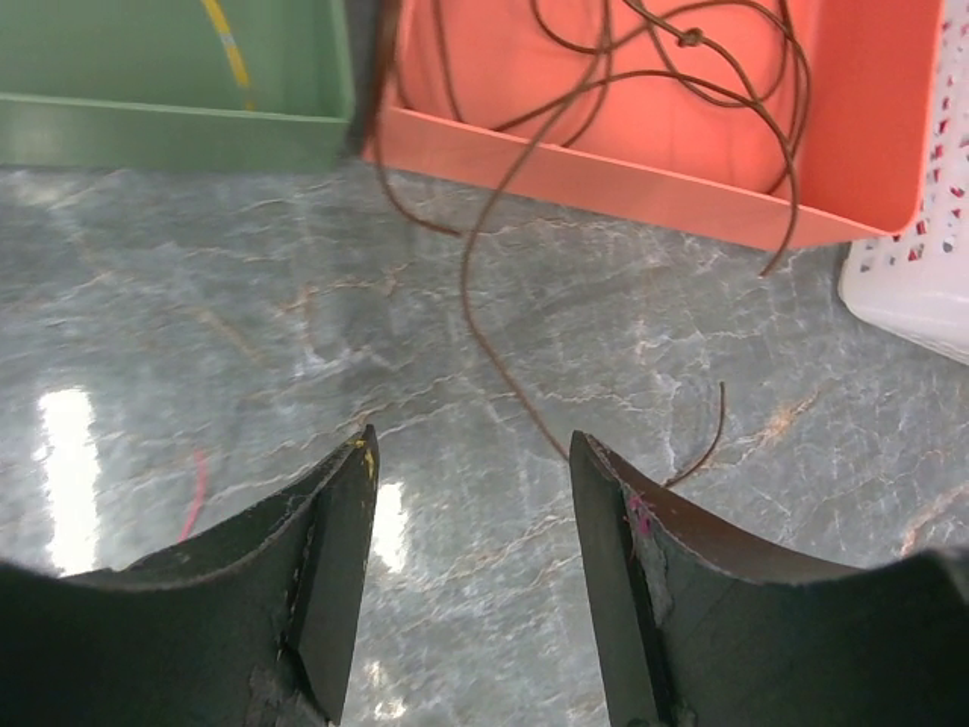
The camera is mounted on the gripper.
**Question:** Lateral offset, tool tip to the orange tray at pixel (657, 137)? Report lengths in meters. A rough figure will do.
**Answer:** right 0.08 m

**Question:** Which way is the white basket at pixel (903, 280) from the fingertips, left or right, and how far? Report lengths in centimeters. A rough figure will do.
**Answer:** right 17 cm

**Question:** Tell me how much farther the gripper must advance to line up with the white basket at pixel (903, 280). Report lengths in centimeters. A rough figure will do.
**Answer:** approximately 10 cm

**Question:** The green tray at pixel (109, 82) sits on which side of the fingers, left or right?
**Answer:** left

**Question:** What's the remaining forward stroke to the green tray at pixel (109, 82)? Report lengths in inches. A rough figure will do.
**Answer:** approximately 4 in

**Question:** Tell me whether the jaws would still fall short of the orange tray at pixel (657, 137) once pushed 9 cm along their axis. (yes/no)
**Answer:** yes

